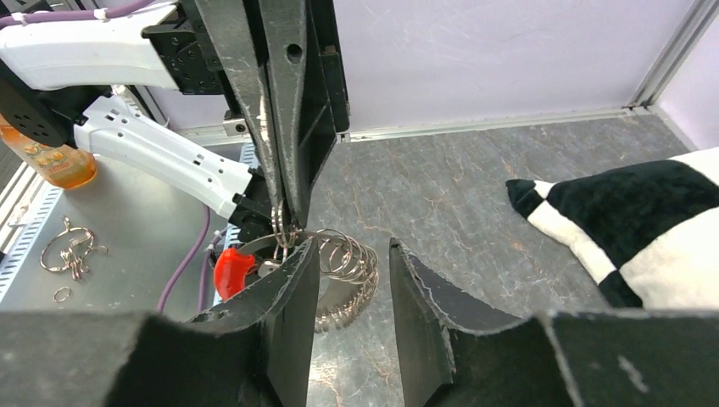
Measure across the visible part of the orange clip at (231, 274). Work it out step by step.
Actual span ≈ 1.7 cm
Edge pixels: (214, 267), (244, 280)
Span in the image = √((244 - 214)² + (280 - 267)²) = 33 px
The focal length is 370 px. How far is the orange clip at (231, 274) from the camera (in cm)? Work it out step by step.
Depth = focal length × actual span / span in the image = 370 × 1.7 / 33 = 19.1 cm
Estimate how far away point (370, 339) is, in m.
0.492
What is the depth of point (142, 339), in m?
0.033
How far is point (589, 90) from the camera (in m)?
0.762
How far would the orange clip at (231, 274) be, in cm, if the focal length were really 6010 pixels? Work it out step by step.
Depth = focal length × actual span / span in the image = 6010 × 1.7 / 33 = 309.6 cm
